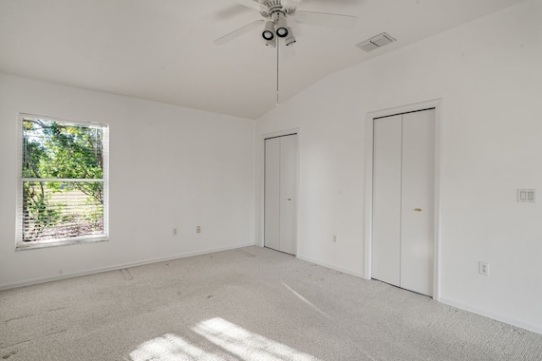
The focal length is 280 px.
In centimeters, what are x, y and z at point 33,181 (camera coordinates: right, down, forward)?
(-294, 2, 361)

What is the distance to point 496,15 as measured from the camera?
8.56 feet

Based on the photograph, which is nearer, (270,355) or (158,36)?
(270,355)

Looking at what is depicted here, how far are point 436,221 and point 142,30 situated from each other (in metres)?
3.60

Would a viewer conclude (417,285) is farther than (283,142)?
No

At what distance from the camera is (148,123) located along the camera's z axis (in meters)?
4.41

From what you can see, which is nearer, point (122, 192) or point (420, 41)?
point (420, 41)

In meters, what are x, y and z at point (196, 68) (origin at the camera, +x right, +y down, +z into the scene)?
(-0.94, -1.40, 3.61)

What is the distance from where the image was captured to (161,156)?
14.9 feet

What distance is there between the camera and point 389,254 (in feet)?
11.6

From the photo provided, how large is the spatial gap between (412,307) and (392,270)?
2.15 feet

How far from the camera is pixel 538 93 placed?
2.38 m

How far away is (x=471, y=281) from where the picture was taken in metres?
2.77

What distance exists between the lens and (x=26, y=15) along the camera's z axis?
2.53m

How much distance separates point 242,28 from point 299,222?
3.10 meters

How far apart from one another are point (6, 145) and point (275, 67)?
334cm

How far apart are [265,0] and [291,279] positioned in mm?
3106

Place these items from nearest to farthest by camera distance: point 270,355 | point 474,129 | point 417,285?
1. point 270,355
2. point 474,129
3. point 417,285

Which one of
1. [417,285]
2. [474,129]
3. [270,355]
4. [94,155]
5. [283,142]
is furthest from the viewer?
[283,142]

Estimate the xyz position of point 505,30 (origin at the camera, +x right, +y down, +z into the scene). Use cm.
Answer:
(217, -138, 256)

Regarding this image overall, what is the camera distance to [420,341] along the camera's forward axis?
225cm

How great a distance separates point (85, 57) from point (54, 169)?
154cm

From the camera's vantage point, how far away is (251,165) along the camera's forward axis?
18.6ft
